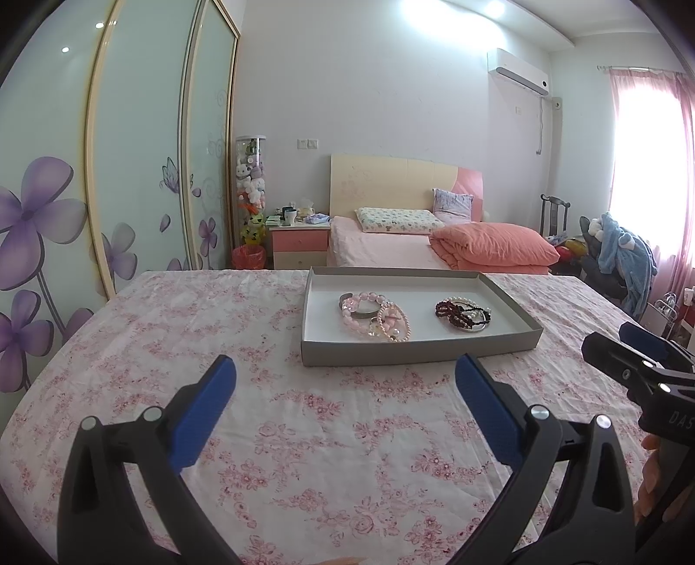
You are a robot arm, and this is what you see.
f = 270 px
Pick the nearer of the pink bed seen at x=391, y=248 and the floral cloth seen at x=303, y=435.
floral cloth
Depth order question: does the nightstand seen at x=297, y=246 come after the point at x=190, y=451 going away from the camera? True or false?
True
Is the shallow grey tray seen at x=417, y=348 out past 0.13 m from the camera? True or false?
True
Estimate depth: the point at x=476, y=212. (in m) Digits only.
2.32
How far does the shallow grey tray seen at x=417, y=348 sit from the floral cloth seen at x=303, y=435, in m? Digits only.
0.15
Is the distance from the camera to the point at x=356, y=244 smaller than the distance from the camera to the point at x=232, y=170? True or false?
True
Guess how far the point at x=208, y=167 is from the lens. (in m) Digits only.
1.57
Please estimate how far the pink bed seen at x=391, y=248 lies from the nightstand seen at x=297, y=246. (in m) Digits only.
0.78
